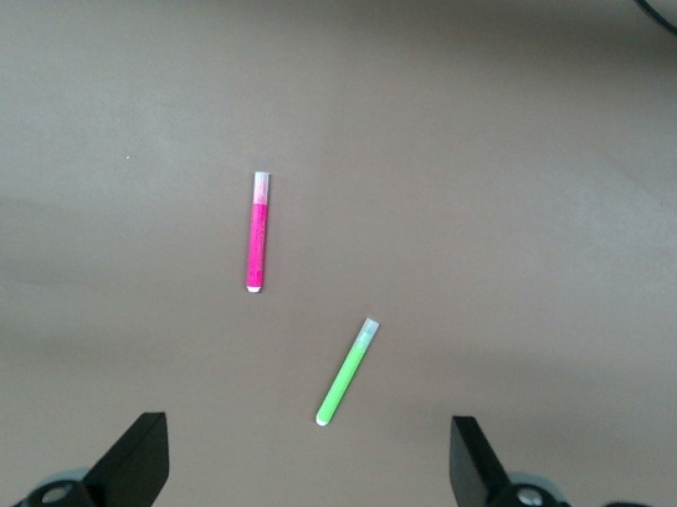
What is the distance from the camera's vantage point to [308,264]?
54.1cm

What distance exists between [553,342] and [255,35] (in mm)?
480

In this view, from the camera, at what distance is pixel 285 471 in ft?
1.814

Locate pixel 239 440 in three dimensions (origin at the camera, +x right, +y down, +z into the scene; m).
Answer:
(-0.114, 0.215, 0.553)

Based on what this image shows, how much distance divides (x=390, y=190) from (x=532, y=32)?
234 millimetres

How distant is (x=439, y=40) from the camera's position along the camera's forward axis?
52.7 centimetres

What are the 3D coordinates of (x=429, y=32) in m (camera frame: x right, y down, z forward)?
(0.100, -0.244, 0.527)

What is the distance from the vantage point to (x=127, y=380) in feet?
1.814

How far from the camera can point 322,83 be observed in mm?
532

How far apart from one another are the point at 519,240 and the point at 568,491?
29.6 cm

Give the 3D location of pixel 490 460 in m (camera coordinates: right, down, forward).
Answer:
(0.038, 0.052, 0.120)

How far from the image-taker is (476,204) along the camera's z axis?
21.00 inches

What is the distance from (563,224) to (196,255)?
0.413 m

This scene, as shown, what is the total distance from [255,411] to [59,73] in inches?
17.37

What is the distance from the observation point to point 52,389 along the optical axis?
0.556 metres

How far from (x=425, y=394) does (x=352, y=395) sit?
83 millimetres

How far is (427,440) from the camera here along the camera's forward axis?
54.8 centimetres

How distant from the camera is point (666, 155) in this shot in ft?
1.724
